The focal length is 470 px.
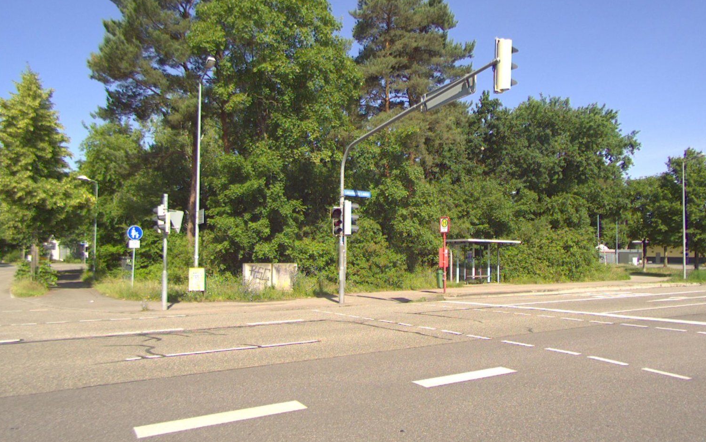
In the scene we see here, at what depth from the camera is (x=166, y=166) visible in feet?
108

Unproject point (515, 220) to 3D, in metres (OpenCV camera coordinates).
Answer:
(10.98, 0.01, 32.43)

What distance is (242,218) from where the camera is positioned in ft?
69.7

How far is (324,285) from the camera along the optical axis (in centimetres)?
2023

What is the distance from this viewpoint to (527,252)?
29376 mm

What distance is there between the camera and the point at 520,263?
29077 millimetres

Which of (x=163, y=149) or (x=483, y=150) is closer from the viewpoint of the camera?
(x=163, y=149)

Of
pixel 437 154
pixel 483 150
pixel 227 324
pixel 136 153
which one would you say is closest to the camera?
pixel 227 324

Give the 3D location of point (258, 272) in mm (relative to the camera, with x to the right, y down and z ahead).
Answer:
(-3947, 2060, 19033)

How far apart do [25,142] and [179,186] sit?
39.1 feet

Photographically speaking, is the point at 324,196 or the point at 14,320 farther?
the point at 324,196

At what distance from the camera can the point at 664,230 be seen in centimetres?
3849

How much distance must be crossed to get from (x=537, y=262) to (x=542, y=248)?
1252mm

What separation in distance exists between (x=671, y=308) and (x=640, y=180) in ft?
138

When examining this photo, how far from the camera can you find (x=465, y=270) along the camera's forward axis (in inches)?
1132

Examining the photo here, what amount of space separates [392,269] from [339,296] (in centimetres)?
672

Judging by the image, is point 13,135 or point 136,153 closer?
point 13,135

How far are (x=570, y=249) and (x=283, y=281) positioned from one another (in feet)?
64.0

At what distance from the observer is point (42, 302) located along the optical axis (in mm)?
15286

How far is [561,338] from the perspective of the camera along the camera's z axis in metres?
7.84

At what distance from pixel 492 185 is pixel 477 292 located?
16.6 metres

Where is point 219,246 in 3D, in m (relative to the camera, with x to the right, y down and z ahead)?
(-5.80, 1.05, 19.88)

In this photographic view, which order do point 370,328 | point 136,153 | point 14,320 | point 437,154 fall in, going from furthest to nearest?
point 437,154 > point 136,153 > point 14,320 > point 370,328
